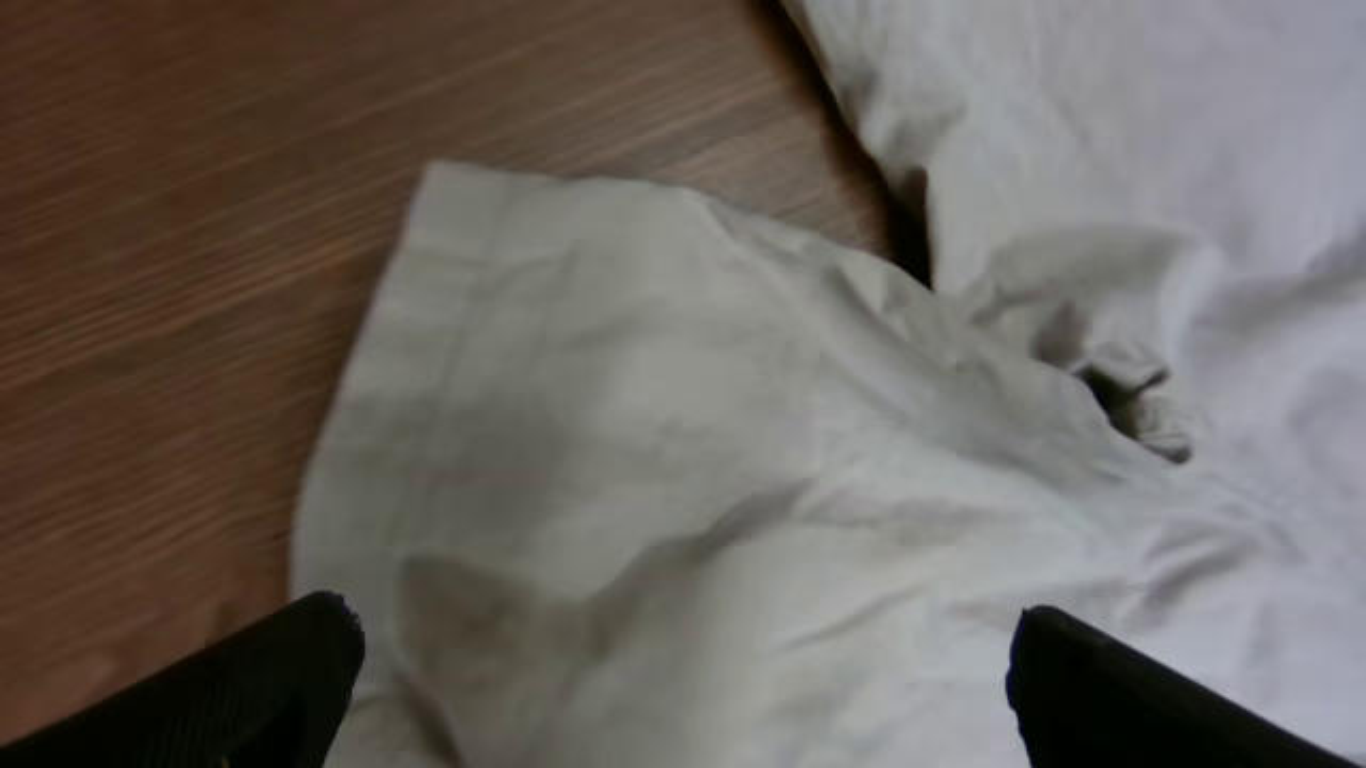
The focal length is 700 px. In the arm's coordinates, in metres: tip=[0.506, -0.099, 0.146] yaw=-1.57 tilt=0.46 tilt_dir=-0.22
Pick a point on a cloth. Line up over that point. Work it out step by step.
Cloth: pixel (709, 489)
Going straight down, the gripper lands at: (636, 479)
Offset right in the picture ≈ 0.025 m
Offset up in the picture ≈ -0.004 m
Picture right, in the arm's axes = (cos(yaw), sin(yaw)) = (cos(-1.57), sin(-1.57)) = (0.001, -1.000)
Picture up, in the arm's axes = (-sin(yaw), cos(yaw)) = (1.000, 0.001)
Move = offset right × picture right + offset up × picture up = 0.025 × (0.001, -1.000) + (-0.004) × (1.000, 0.001) = (-0.004, -0.025) m
Target = tip + move = (0.506, -0.099) + (-0.004, -0.025) = (0.502, -0.124) m
Length of the move = √((-0.004)² + (-0.025)²) = 0.025 m
Lined up to begin with (within 0.02 m)? 0.025 ≥ 0.02, so no
